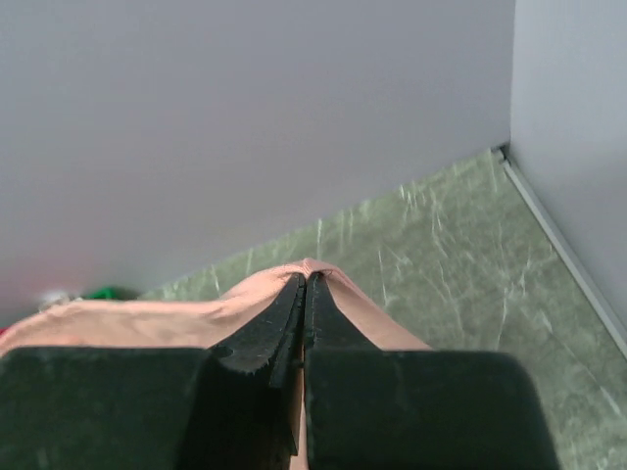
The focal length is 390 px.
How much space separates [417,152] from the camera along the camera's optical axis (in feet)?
2.093

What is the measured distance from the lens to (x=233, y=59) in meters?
0.436

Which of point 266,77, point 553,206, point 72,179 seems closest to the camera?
point 266,77

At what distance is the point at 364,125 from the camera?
0.565 m

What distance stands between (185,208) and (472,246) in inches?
18.25

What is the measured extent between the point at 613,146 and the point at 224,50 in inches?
16.48

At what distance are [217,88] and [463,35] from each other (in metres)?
0.311

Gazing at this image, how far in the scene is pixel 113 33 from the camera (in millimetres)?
385

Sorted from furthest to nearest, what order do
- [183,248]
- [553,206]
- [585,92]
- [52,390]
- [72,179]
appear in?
1. [183,248]
2. [553,206]
3. [72,179]
4. [585,92]
5. [52,390]

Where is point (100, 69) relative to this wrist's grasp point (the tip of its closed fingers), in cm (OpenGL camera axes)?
(-23.3, 19.6, -26.3)

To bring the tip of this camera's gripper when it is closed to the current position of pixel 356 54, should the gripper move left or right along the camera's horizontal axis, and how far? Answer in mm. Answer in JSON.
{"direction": "right", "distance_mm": 47}

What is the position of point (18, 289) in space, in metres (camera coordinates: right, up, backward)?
(-0.575, -0.107, -0.723)

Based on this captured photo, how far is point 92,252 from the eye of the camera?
67.5 centimetres

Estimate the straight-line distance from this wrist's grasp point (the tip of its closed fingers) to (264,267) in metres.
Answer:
0.594

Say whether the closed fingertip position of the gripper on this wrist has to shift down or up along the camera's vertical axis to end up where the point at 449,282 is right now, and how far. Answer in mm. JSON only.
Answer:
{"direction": "down", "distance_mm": 57}

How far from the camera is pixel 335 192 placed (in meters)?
0.680

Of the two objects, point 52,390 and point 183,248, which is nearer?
point 52,390

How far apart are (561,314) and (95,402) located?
1.971 ft

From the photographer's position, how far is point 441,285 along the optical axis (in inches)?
23.34

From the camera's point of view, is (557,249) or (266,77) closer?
(266,77)

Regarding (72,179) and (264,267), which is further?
(264,267)

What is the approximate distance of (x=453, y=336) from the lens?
1.819ft

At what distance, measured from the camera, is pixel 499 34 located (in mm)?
484

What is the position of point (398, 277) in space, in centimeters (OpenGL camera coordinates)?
(12.4, -7.2, -62.4)

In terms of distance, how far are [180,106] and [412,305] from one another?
0.431 metres

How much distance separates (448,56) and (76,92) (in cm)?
44.9

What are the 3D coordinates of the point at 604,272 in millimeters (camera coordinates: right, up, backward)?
(380, -53, -511)
